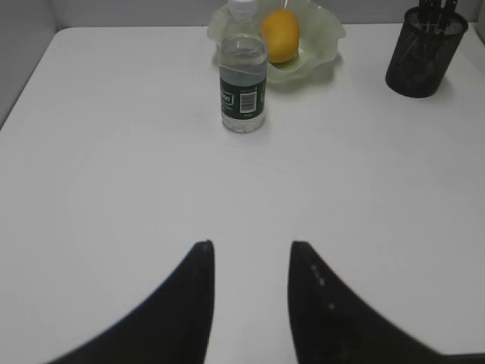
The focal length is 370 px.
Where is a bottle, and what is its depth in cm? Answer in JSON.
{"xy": [243, 53], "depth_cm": 42.2}
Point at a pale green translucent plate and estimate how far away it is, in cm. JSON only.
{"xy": [322, 30], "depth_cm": 61.4}
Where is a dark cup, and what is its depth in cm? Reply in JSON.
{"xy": [432, 34], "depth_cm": 48.2}
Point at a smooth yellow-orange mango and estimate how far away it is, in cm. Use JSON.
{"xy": [280, 29], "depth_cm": 57.9}
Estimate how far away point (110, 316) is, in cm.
33.8
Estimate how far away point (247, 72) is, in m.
0.432
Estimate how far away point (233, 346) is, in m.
0.322
